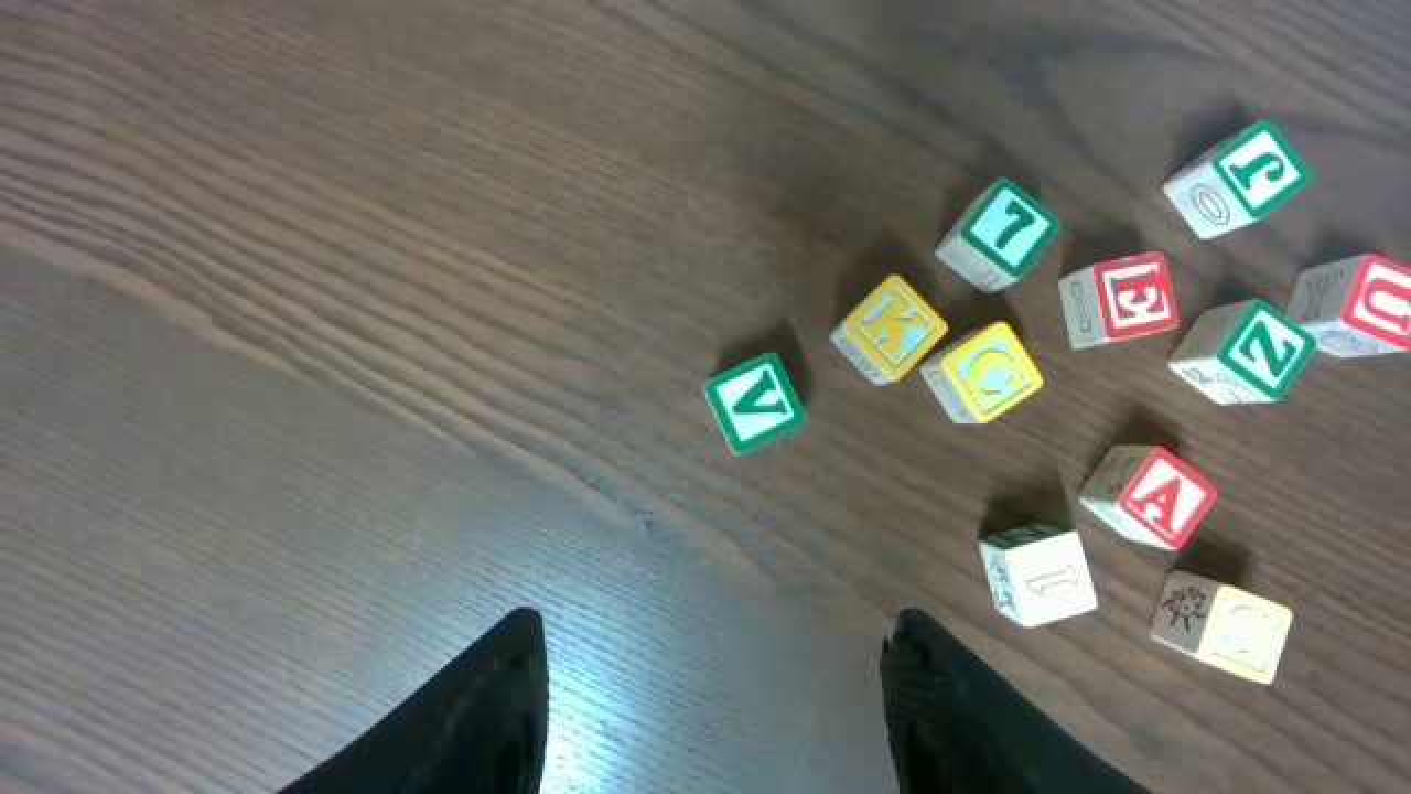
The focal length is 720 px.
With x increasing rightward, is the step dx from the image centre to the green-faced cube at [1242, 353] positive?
Yes.
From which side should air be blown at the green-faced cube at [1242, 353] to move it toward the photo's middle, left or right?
Right.
